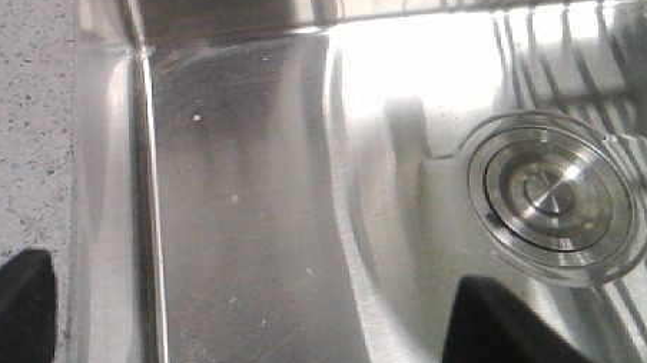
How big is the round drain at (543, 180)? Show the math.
Physical size: about 12.1 cm
Edge pixels: (511, 117), (588, 270)
Size in the image = sqrt((588 - 511)^2 + (270 - 117)^2) = 171 px
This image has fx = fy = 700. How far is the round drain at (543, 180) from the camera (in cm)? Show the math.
Depth = focal length * physical size / size in the image = 700 * 12.1 / 171 = 49.5 cm
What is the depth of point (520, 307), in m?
0.10
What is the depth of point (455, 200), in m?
0.51
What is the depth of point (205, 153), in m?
0.52
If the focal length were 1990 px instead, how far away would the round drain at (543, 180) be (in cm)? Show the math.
Depth = focal length * physical size / size in the image = 1990 * 12.1 / 171 = 140.8 cm
